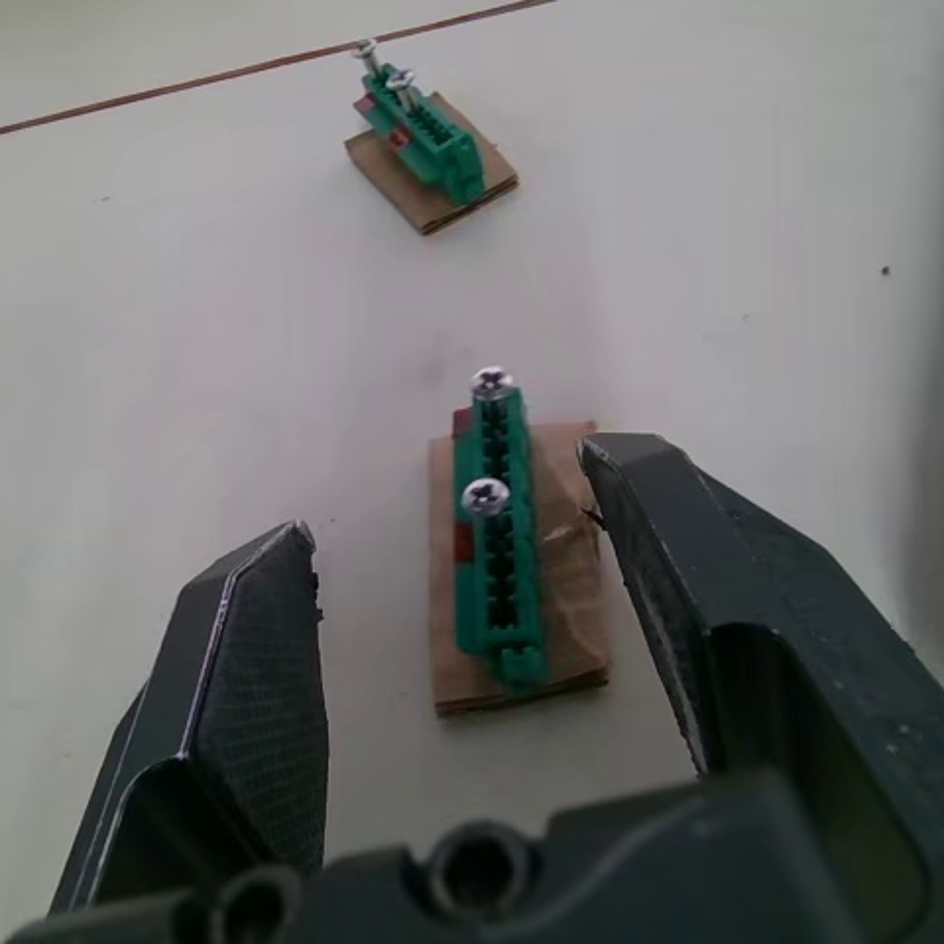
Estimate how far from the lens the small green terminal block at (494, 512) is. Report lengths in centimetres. Depth: 10 cm.
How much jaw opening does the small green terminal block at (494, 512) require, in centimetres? The small green terminal block at (494, 512): about 1 cm.
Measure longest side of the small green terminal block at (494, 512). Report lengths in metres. 0.04 m end to end.
